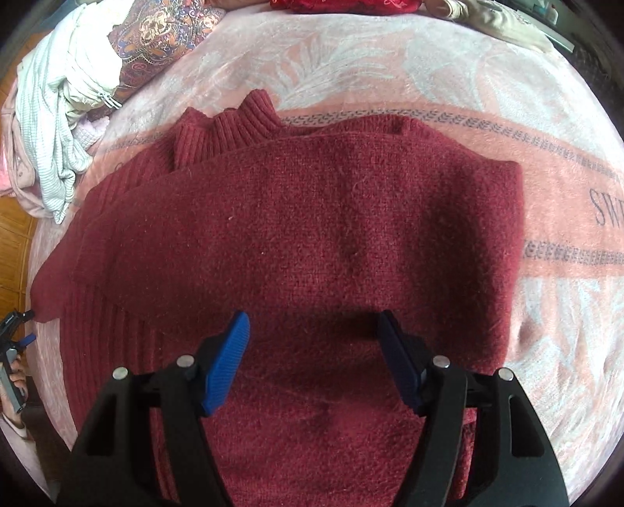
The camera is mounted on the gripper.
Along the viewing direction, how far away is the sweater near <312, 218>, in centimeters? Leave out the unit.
13.5

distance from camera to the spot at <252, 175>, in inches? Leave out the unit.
5.6

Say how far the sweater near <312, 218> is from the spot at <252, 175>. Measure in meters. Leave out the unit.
0.048

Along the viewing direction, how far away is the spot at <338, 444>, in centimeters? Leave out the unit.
10.8

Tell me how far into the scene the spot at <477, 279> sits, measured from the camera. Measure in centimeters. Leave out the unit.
10.0

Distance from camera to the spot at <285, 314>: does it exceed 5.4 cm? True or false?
true

